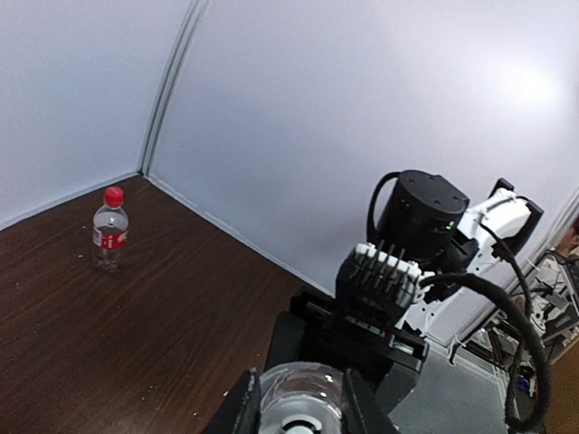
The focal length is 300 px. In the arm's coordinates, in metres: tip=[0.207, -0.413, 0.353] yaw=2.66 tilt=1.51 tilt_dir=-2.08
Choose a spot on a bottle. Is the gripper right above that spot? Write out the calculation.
Bottle: at (109, 221)
Spot straight below the gripper: below the image
Offset right in the image ≈ -0.234 m
Offset up in the image ≈ 0.313 m
Image right, in the arm's axes = (cos(yaw), sin(yaw)) = (cos(2.66), sin(2.66)) = (-0.886, 0.463)
Image up, in the arm's axes = (-sin(yaw), cos(yaw)) = (-0.463, -0.886)
Move = offset right × image right + offset up × image up = -0.234 × (-0.886, 0.463) + 0.313 × (-0.463, -0.886) = (0.062, -0.386) m
Goal = tip + move = (0.207, -0.413) + (0.062, -0.386) = (0.269, -0.799) m
Distance to move = √(0.062² + (-0.386)²) = 0.391 m
Lined up (within 0.02 m)? 0.391 ≥ 0.02, so no
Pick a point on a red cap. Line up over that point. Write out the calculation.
Red cap: at (113, 193)
Spot straight below the gripper: below the image
Offset right in the image ≈ -0.237 m
Offset up in the image ≈ 0.320 m
Image right, in the arm's axes = (cos(yaw), sin(yaw)) = (cos(2.66), sin(2.66)) = (-0.886, 0.463)
Image up, in the arm's axes = (-sin(yaw), cos(yaw)) = (-0.463, -0.886)
Move = offset right × image right + offset up × image up = -0.237 × (-0.886, 0.463) + 0.320 × (-0.463, -0.886) = (0.062, -0.393) m
Goal = tip + move = (0.207, -0.413) + (0.062, -0.393) = (0.269, -0.806) m
Distance to move = √(0.062² + (-0.393)²) = 0.398 m
Lined up to begin with (within 0.02 m)? 0.398 ≥ 0.02, so no
